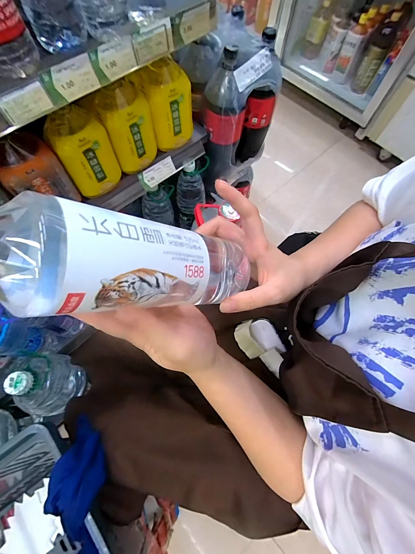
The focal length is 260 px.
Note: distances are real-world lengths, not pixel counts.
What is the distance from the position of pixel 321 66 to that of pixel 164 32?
4.258ft

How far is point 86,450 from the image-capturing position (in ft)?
1.158

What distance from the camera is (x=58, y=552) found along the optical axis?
48.7 cm

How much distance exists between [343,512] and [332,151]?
4.816 ft

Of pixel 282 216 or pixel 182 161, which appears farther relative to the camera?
pixel 282 216

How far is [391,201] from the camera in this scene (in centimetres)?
29.3

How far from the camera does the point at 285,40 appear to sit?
140.5 cm

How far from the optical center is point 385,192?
0.309m

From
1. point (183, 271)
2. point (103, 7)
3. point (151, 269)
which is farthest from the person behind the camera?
point (103, 7)

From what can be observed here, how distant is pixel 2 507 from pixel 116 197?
66.3cm

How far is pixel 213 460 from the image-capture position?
0.330 meters

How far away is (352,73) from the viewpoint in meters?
1.214

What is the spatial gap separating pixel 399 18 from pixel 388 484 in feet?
5.484

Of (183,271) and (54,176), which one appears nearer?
(183,271)

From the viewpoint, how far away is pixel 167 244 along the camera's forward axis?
6.50 inches

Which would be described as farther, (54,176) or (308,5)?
(308,5)

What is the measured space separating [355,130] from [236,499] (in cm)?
157.8

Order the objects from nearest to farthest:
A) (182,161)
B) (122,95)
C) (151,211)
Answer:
(122,95)
(182,161)
(151,211)

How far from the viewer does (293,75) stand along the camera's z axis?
1307mm

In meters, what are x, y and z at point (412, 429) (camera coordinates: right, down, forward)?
(0.137, 0.102, 0.173)

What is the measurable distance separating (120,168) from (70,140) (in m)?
0.128

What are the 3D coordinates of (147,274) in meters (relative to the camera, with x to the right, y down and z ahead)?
(-0.035, -0.002, 0.150)

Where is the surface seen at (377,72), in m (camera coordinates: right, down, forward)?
(0.743, -0.892, 1.133)
